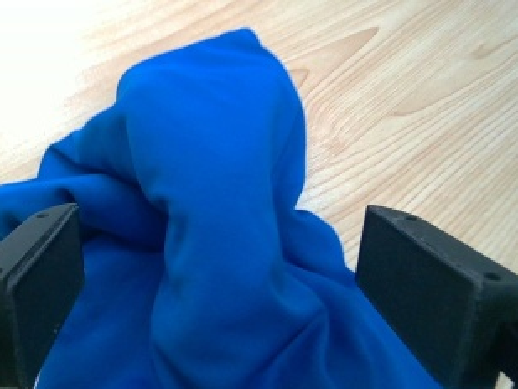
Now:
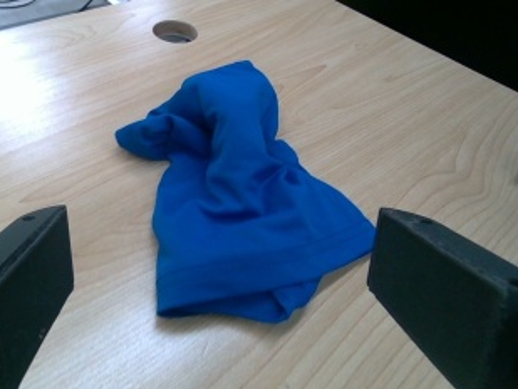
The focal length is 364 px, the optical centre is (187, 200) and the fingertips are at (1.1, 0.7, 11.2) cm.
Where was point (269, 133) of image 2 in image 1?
[286, 199]
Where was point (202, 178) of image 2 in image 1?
[144, 308]
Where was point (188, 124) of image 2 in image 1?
[113, 192]
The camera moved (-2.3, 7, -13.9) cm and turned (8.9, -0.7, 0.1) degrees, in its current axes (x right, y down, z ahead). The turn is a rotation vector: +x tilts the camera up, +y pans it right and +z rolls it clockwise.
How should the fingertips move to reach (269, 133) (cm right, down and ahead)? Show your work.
Same point in image 1: (286, 199)
Lens distortion: small
With the camera's turn undone = (286, 199) rotated by (-8.9, 0.7, -0.1) degrees = (292, 256)
Parallax in y = 256 - 133 = 123 px
Pixels from centre = 256 - 200 = 56 px
Depth = (focal length * move down - pixels from centre * move ahead) / parallax = (364 * 7 - 56 * (-13.9)) / 123 = (2548 - (-778.4)) / 123 = 3326.4 / 123 = 27.0 cm
Right of the camera = (x - centre x) * depth / focal length = (269 - 187) * 27.0 / 364 = 6.1 cm
Down from the camera = (y - centre y) * depth / focal length = (133 - 200) * 27.0 / 364 = -5.0 cm
Offset = (right, down, depth) - fingertips = (6.1, -5.0, 27.0) - (1.1, 0.7, 11.2) = (5.0, -5.7, 15.8) cm
If I closed now, would that point be between the fingertips? no
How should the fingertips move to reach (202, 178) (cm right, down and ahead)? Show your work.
Same point in image 1: (144, 308)
Lens distortion: small
With the camera's turn undone = (144, 308) rotated by (-8.9, 0.7, -0.1) degrees = (146, 373)
Parallax in y = 373 - 178 = 195 px
Pixels from centre = 373 - 200 = 173 px
Depth = (focal length * move down - pixels from centre * move ahead) / parallax = (364 * 7 - 173 * (-13.9)) / 195 = (2548 - (-2404.7)) / 195 = 4952.7 / 195 = 25.4 cm
Right of the camera = (x - centre x) * depth / focal length = (202 - 187) * 25.4 / 364 = 1.0 cm
Down from the camera = (y - centre y) * depth / focal length = (178 - 200) * 25.4 / 364 = -1.5 cm
Offset = (right, down, depth) - fingertips = (1.0, -1.5, 25.4) - (1.1, 0.7, 11.2) = (-0.1, -2.2, 14.2) cm
If I closed now, would that point be between the fingertips? no
